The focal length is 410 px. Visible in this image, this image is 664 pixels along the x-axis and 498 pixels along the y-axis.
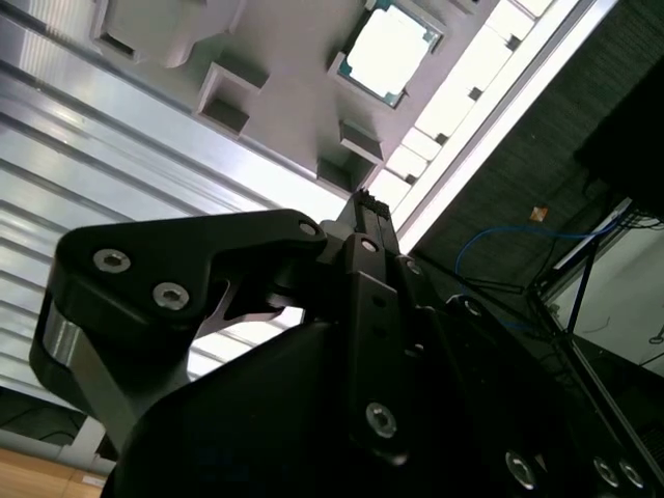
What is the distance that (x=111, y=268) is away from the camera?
0.246 feet

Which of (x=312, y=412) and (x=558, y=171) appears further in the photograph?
(x=558, y=171)

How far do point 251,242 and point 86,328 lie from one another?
40mm

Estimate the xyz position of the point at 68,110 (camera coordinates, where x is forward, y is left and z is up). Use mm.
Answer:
(308, 198, 103)

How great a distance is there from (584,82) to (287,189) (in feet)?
3.359

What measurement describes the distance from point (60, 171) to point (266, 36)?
204 millimetres

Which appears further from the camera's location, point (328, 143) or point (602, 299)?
point (602, 299)

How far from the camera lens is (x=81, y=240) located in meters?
0.077

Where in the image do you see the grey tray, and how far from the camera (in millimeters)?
(281, 51), 279 millimeters

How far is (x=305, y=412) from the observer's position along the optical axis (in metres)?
0.068

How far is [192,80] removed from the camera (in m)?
0.292

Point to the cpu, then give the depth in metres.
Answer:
(388, 49), 0.267 metres

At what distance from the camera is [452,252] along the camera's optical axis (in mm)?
1311

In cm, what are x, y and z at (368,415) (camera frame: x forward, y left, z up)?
(6.5, -0.6, -2.7)

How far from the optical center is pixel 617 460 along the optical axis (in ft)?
0.272

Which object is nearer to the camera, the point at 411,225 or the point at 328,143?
the point at 328,143

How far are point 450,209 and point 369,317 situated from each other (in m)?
1.195

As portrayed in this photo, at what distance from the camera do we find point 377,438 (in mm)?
62

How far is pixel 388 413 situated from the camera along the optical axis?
68mm

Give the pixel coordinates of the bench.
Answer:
(104, 145)
